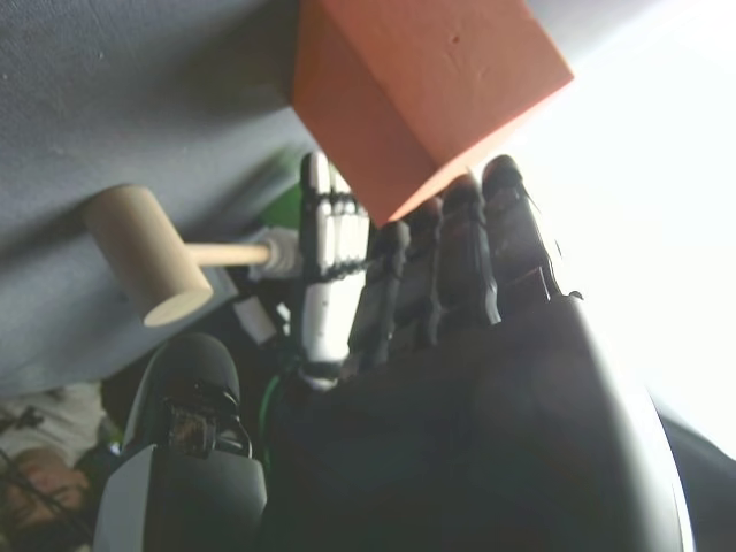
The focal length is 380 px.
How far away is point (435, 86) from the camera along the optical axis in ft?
0.581

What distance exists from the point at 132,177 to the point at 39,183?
1.92 inches

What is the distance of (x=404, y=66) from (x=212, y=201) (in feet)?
0.672

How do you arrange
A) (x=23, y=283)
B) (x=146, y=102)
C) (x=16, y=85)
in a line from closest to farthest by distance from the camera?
(x=16, y=85)
(x=146, y=102)
(x=23, y=283)

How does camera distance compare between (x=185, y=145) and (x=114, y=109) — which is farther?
(x=185, y=145)

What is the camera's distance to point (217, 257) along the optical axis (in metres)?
0.268

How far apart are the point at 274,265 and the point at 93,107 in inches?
7.34

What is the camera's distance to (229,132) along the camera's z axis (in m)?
0.236

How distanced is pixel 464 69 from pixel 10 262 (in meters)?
0.262

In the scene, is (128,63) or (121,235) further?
(121,235)

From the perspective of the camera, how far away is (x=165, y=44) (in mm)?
148

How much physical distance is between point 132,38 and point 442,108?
12.5cm

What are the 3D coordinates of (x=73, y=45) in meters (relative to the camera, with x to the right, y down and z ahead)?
(-0.108, -0.083, 0.123)

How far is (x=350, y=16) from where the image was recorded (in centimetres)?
17.1

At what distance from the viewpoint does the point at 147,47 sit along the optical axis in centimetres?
14.4

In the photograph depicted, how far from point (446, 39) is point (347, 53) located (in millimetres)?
48

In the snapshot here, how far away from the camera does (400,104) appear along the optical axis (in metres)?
0.172

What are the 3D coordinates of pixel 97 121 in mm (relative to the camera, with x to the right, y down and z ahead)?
(-126, -74, 159)

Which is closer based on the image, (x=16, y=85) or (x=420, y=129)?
(x=16, y=85)

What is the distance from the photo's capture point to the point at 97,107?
0.153 meters

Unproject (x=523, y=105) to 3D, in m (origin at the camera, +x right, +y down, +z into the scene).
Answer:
(0.065, -0.094, 0.188)

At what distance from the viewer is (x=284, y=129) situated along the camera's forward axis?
0.922ft

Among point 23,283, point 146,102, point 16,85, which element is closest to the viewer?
point 16,85
